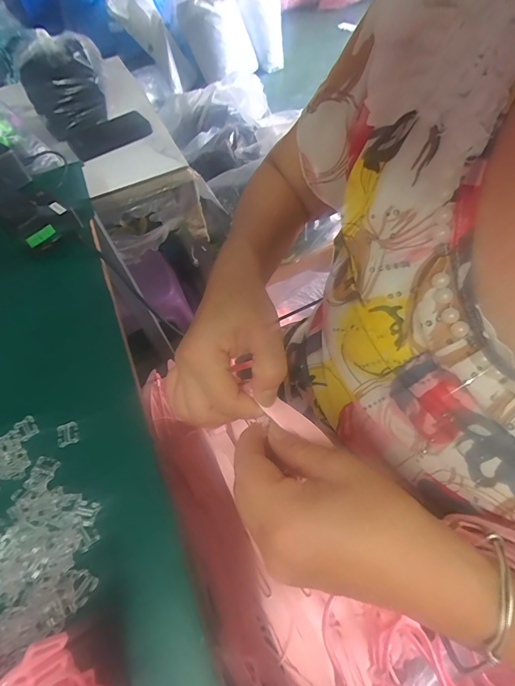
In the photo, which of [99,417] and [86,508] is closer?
[86,508]

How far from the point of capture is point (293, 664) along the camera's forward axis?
311 millimetres

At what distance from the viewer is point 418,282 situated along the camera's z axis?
21.4 cm

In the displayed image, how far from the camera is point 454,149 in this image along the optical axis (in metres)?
0.18

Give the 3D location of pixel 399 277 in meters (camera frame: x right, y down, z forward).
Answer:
(0.096, -0.044, 0.229)

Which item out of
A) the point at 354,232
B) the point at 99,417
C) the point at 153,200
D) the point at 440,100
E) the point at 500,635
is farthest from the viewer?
the point at 153,200

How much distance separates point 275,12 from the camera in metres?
2.04

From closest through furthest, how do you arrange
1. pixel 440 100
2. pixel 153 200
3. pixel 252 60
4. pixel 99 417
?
1. pixel 440 100
2. pixel 99 417
3. pixel 153 200
4. pixel 252 60

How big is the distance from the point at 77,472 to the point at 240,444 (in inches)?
6.77

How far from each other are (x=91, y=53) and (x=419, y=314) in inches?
31.07

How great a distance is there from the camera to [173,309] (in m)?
1.02

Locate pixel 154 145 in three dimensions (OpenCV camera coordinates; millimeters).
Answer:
(-207, -396, 679)

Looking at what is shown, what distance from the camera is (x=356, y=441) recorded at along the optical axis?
0.30 meters

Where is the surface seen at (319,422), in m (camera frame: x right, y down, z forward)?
(0.063, 0.080, 0.342)

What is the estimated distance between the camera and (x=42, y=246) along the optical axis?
0.41 m

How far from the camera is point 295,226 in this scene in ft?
1.17

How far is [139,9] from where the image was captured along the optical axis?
1.94 metres

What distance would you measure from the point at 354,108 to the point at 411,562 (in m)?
0.27

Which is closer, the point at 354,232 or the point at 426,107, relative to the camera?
the point at 426,107

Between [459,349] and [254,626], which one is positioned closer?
[459,349]

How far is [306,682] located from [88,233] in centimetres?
53.6

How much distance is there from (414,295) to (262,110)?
160.5 centimetres

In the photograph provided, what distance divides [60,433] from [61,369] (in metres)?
0.42
